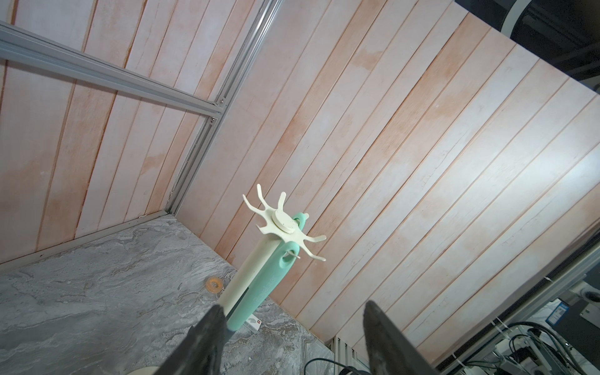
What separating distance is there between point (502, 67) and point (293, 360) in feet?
2.942

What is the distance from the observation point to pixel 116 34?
1.141 ft

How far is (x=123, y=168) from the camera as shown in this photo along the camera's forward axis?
50.3 cm

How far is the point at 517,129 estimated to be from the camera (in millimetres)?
546

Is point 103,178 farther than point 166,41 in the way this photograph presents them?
Yes

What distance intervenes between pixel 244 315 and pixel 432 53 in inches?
28.18

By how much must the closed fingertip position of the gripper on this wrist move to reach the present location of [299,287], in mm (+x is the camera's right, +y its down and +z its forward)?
(17, 262, 637)

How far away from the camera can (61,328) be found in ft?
1.157

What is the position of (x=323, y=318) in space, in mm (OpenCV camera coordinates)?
(102, 413, 733)

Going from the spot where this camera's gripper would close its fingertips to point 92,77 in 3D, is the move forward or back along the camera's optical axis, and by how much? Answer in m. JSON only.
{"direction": "forward", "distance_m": 0.226}

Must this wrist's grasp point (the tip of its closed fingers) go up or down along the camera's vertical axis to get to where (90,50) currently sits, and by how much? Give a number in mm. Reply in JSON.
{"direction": "up", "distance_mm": 260}

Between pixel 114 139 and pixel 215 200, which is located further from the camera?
pixel 215 200

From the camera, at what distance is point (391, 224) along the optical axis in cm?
64.4

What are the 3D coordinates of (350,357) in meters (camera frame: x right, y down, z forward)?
(0.186, 0.514, 0.693)

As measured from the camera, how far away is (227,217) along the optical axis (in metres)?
0.740

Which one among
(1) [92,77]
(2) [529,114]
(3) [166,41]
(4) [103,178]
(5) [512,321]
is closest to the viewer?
(1) [92,77]

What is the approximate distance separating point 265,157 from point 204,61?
0.287 m

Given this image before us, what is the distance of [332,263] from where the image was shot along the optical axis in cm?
69.9

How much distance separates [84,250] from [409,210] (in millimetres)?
830

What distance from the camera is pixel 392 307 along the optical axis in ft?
2.232

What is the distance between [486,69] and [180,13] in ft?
2.409

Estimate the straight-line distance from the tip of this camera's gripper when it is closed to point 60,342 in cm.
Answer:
48.7

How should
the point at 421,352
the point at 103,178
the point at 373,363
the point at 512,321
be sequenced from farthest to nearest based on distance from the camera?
the point at 421,352 → the point at 512,321 → the point at 103,178 → the point at 373,363

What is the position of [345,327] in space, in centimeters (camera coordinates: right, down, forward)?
(17.5, 43.6, 72.3)

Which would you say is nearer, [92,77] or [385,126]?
[92,77]

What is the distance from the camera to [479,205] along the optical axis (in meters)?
0.588

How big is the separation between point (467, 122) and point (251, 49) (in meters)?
0.631
